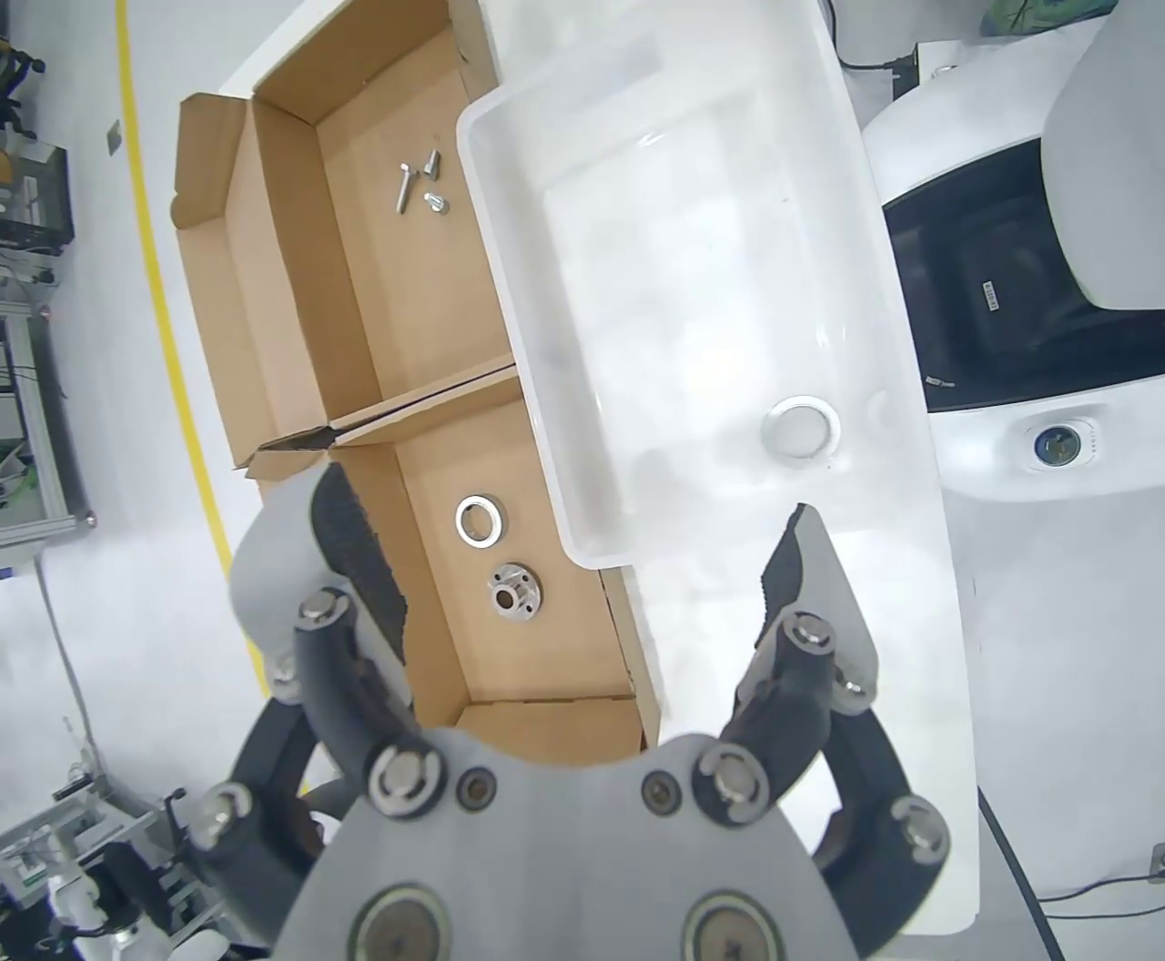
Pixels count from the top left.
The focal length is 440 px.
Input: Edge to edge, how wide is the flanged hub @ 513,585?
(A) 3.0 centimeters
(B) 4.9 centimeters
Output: B
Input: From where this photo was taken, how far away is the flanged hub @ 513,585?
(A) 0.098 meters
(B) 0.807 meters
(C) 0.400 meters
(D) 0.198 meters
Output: C
